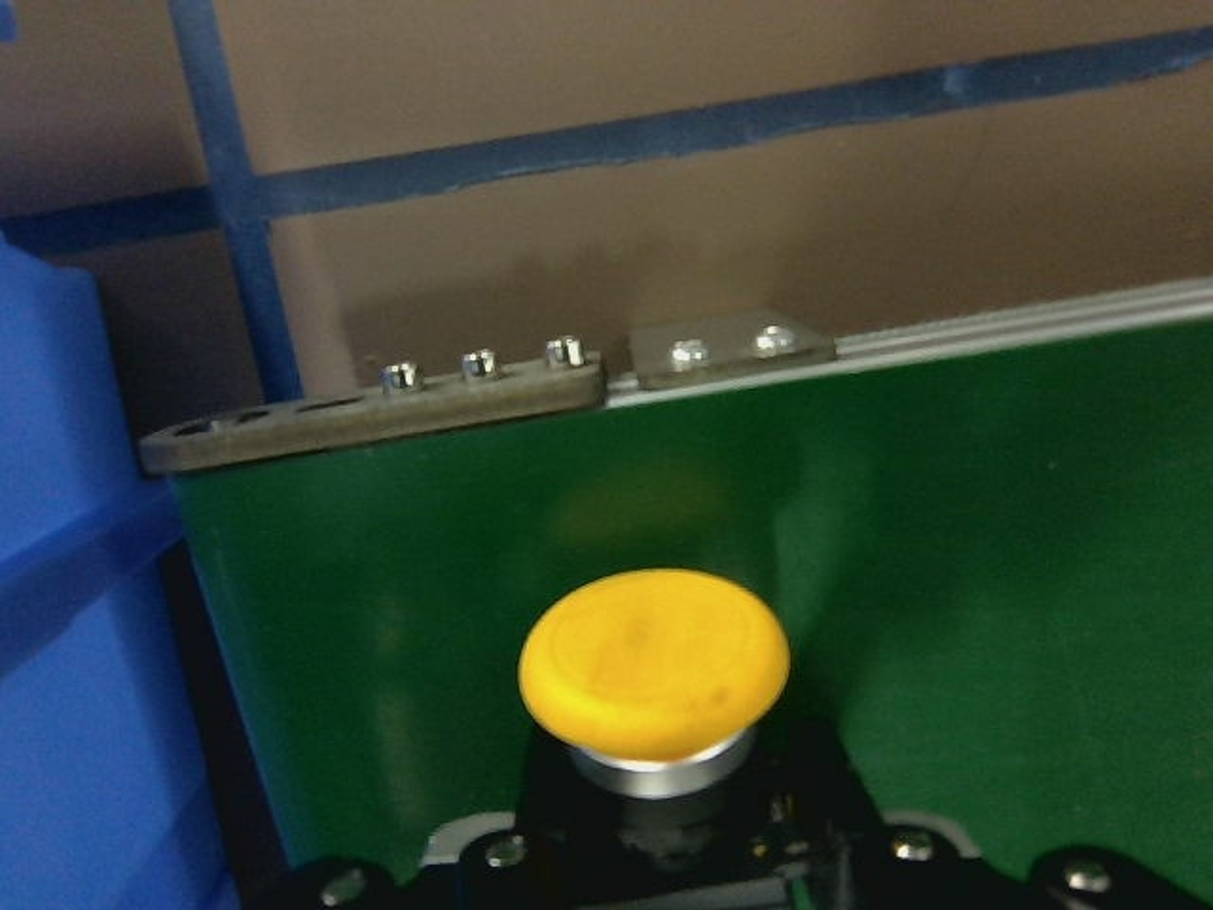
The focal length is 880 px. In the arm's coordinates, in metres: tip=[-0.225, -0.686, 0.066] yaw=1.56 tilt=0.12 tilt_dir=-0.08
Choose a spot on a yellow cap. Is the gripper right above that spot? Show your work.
Yellow cap: pixel (652, 656)
Going straight down, the gripper lands at: (662, 613)
Error right in the image: about -0.005 m
Error up in the image: about 0.031 m (as if seen from straight overhead; perspective puts the point's pixel below the landing spot)
Image right, in the arm's axes = (cos(yaw), sin(yaw)) = (cos(1.56), sin(1.56)) = (0.011, 1.000)
Image up, in the arm's axes = (-sin(yaw), cos(yaw)) = (-1.000, 0.011)
Move = error right * image right + error up * image up = -0.005 * (0.011, 1.000) + 0.031 * (-1.000, 0.011) = (-0.031, -0.005) m
Target = tip + move = (-0.225, -0.686) + (-0.031, -0.005) = (-0.256, -0.691) m
Distance to move = sqrt((-0.031)^2 + (-0.005)^2) = 0.031 m
Lined up (within 0.02 m)? 0.031 >= 0.02, so no
